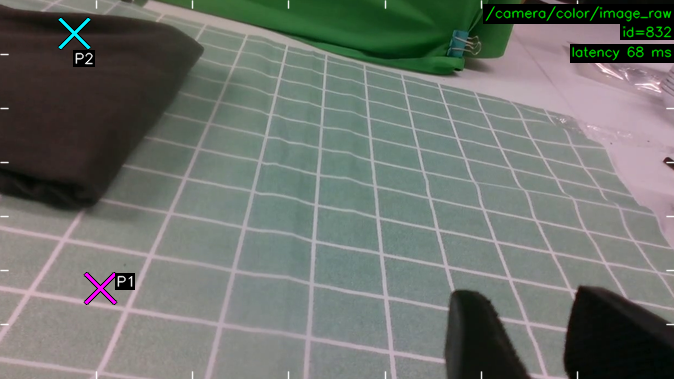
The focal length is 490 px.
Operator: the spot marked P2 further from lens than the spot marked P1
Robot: Yes
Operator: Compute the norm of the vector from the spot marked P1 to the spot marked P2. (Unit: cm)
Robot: Estimated: 26cm.
